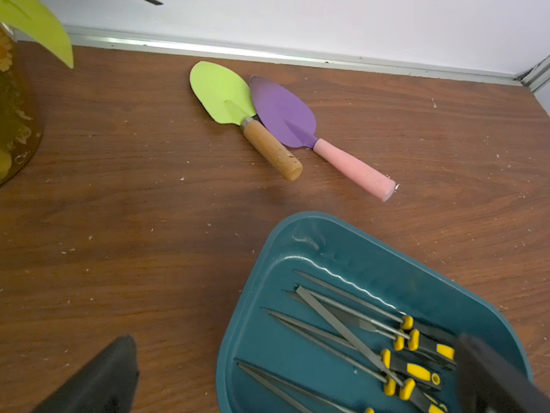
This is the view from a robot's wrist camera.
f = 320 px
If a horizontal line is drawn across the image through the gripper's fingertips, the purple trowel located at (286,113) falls above it.
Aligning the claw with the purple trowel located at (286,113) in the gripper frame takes 0.6 cm to the left and 4.8 cm down.
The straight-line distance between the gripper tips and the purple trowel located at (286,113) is 32.8 cm.
